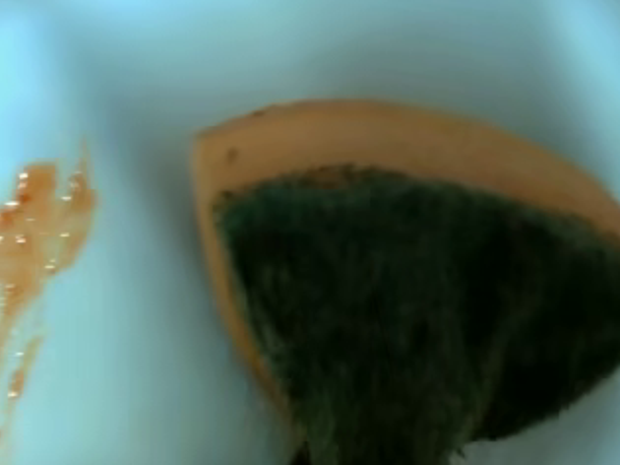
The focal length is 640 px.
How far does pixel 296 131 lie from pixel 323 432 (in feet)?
0.12

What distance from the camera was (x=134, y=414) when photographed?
89mm

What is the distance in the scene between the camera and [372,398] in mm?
68

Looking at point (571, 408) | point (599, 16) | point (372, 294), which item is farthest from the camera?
point (571, 408)

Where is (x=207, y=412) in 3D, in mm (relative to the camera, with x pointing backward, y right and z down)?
(-91, -14, 25)

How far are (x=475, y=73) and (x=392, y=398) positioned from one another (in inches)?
1.97

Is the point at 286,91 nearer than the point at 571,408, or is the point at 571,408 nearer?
the point at 286,91

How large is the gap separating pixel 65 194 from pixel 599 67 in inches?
3.14

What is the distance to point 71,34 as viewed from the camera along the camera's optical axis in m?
0.07

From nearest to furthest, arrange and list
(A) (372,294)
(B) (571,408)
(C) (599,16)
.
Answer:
1. (A) (372,294)
2. (C) (599,16)
3. (B) (571,408)

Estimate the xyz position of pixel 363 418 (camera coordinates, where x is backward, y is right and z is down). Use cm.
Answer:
(-6.8, 0.6, 2.0)

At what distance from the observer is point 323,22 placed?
0.08 meters

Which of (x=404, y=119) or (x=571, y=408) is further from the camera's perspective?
(x=571, y=408)

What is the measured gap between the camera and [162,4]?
0.08 m

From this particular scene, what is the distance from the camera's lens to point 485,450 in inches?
4.55

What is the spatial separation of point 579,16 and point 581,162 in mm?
25

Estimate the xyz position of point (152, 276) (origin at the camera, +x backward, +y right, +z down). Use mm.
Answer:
(-86, -20, 6)

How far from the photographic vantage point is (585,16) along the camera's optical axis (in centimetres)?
9.2

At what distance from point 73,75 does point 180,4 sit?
15 millimetres

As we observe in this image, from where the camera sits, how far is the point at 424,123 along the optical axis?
3.46 inches

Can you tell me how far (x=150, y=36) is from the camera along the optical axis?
7.8 centimetres

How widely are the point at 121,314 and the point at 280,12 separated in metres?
0.04
